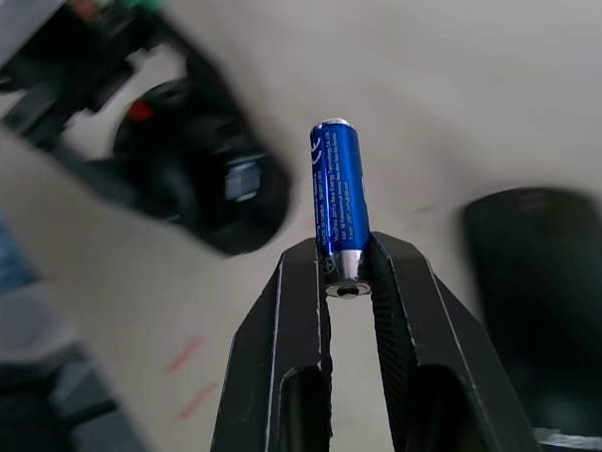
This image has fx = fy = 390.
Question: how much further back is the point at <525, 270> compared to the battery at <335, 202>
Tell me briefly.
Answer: Something like 58 millimeters.

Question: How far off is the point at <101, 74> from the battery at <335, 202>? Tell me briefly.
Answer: About 134 millimeters, straight-line.

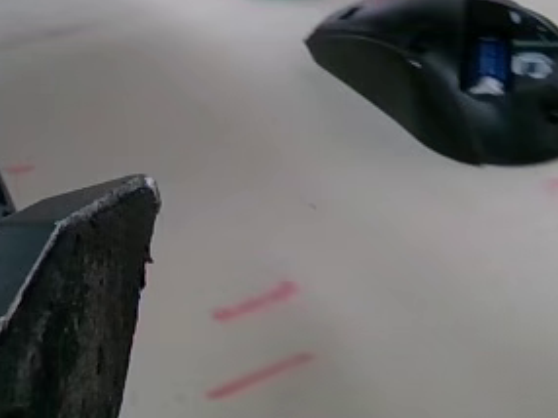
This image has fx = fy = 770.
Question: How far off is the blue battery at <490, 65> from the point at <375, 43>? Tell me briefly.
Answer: About 37 millimeters, straight-line.

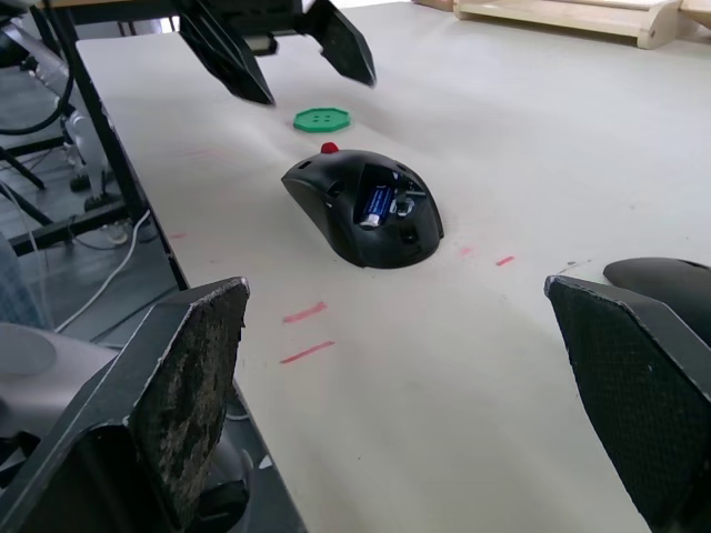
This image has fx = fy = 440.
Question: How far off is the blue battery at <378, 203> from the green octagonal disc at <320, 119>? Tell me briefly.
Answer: About 188 millimeters, straight-line.

